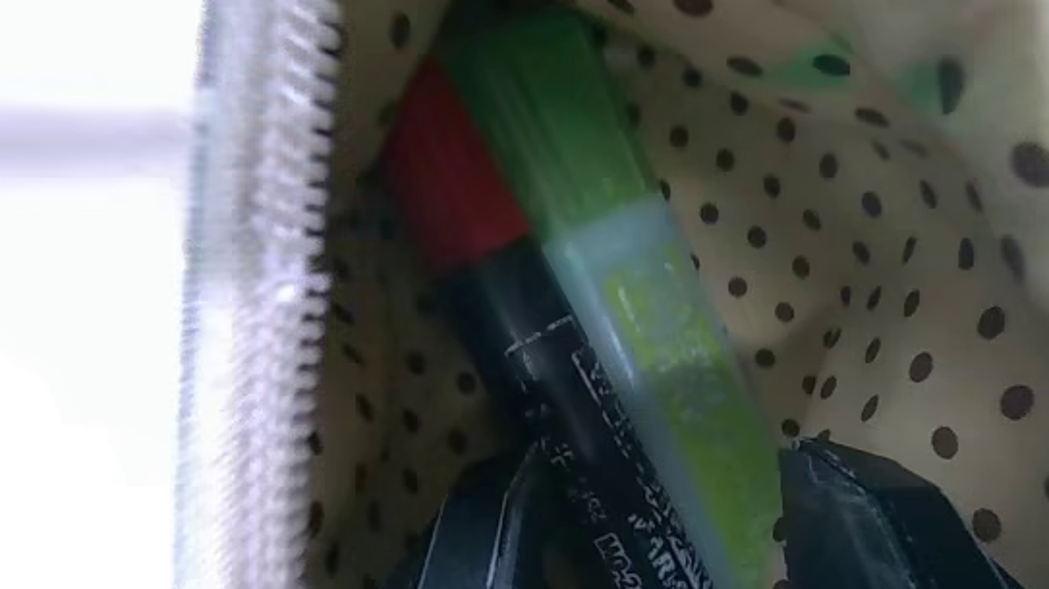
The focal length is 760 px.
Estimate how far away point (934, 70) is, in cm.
6.3
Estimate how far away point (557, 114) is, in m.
0.105
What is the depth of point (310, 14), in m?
0.059
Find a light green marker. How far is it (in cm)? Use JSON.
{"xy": [623, 279], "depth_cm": 10.7}
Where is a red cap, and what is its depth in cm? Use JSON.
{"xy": [449, 172], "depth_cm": 10.4}
